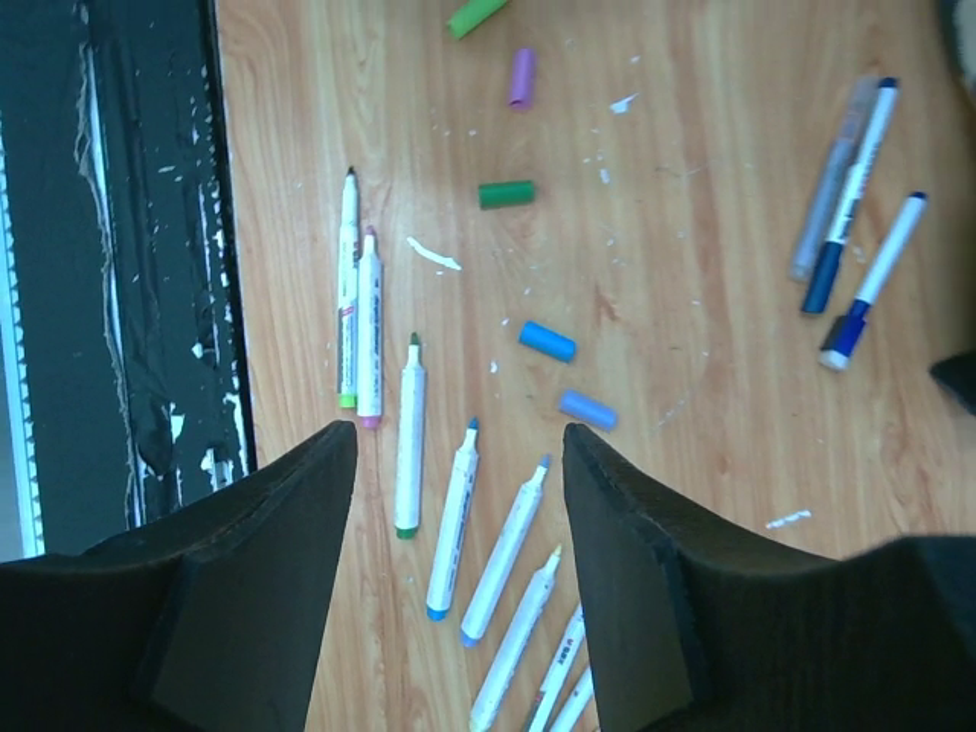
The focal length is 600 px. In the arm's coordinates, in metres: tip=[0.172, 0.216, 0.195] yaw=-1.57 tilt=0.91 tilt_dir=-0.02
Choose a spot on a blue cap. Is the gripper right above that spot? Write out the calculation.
Blue cap: at (537, 336)
Going straight down, the gripper lands at: (461, 410)
Gap right in the picture ~ 0.041 m
Gap up in the picture ~ 0.041 m
Picture right, in the arm's axes = (cos(yaw), sin(yaw)) = (cos(-1.57), sin(-1.57)) = (0.001, -1.000)
Picture up, in the arm's axes = (-sin(yaw), cos(yaw)) = (1.000, 0.001)
Move = gap right * picture right + gap up * picture up = 0.041 * (0.001, -1.000) + 0.041 * (1.000, 0.001) = (0.041, -0.041) m
New position = tip + move = (0.172, 0.216) + (0.041, -0.041) = (0.213, 0.175) m
Distance to move = sqrt(0.041**2 + (-0.041)**2) = 0.058 m
Lined up (within 0.02 m)? 0.058 >= 0.02, so no
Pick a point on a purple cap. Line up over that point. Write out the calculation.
Purple cap: at (523, 64)
Going straight down, the gripper lands at: (461, 410)
Gap right in the picture ~ 0.034 m
Gap up in the picture ~ 0.192 m
Picture right, in the arm's axes = (cos(yaw), sin(yaw)) = (cos(-1.57), sin(-1.57)) = (0.001, -1.000)
Picture up, in the arm's axes = (-sin(yaw), cos(yaw)) = (1.000, 0.001)
Move = gap right * picture right + gap up * picture up = 0.034 * (0.001, -1.000) + 0.192 * (1.000, 0.001) = (0.192, -0.034) m
New position = tip + move = (0.172, 0.216) + (0.192, -0.034) = (0.364, 0.182) m
Distance to move = sqrt(0.192**2 + (-0.034)**2) = 0.195 m
Lined up before moving (within 0.02 m)? 0.195 >= 0.02, so no
